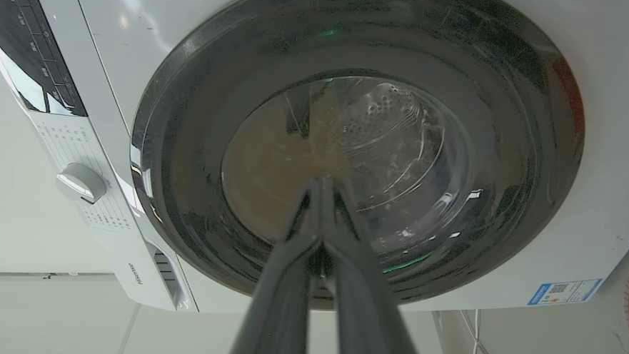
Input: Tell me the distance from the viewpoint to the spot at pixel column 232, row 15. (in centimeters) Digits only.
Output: 29.5
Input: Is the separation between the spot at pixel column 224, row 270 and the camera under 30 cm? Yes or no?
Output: No.
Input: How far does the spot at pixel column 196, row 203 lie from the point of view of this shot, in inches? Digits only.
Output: 16.5
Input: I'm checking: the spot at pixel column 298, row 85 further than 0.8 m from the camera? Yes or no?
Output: No.
